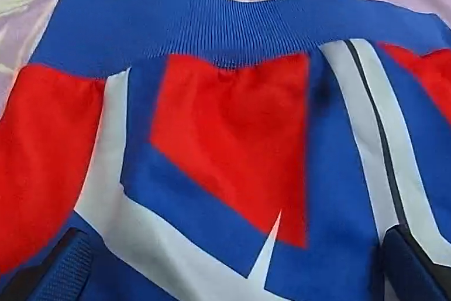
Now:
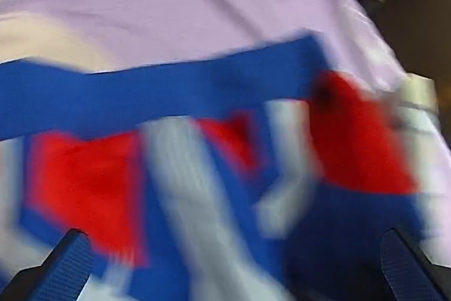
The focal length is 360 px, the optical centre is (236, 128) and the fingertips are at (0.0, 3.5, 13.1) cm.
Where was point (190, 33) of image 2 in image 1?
out of view
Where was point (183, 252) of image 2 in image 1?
[358, 221]
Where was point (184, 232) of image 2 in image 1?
[362, 192]
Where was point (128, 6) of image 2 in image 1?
out of view
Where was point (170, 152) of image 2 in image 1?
[341, 83]
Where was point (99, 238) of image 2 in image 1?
[236, 198]
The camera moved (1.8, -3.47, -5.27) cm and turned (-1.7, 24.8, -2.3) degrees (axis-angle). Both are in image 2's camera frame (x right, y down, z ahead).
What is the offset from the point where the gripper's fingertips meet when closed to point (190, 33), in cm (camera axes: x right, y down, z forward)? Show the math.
Match in image 1: out of view, so can't triangulate
Depth by eye ~ 33.5 cm
Right of the camera ~ -4.5 cm
Down from the camera ~ -9.1 cm
From the fingertips = (right, down, depth) - fingertips = (-4.5, -9.1, 33.5) - (0.0, 3.5, 13.1) = (-4.5, -12.6, 20.4) cm
If I closed now, would that point be between the fingertips? no
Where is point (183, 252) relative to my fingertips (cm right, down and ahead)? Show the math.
Match in image 1: (358, 221)
Lens distortion: large, but it has little effect on this depth
With the camera's turn undone = (358, 221) rotated by (1.7, -24.8, 2.3) degrees = (194, 207)
Shift in y = 207 - 252 = -45 px
Pixels from centre = 207 - 128 = 79 px
Depth = (focal length * move down - pixels from centre * move ahead) / shift = (360 * (-3.47) - 79 * (-5.27)) / (-45) = (-1249.2 - (-416.33)) / (-45) = -832.87 / (-45) = 18.5 cm
Right of the camera ~ -2.9 cm
Down from the camera ~ 6.7 cm
From the fingertips = (right, down, depth) - fingertips = (-2.9, 6.7, 18.5) - (0.0, 3.5, 13.1) = (-2.9, 3.2, 5.4) cm
If I closed now, would that point be between the fingertips? no
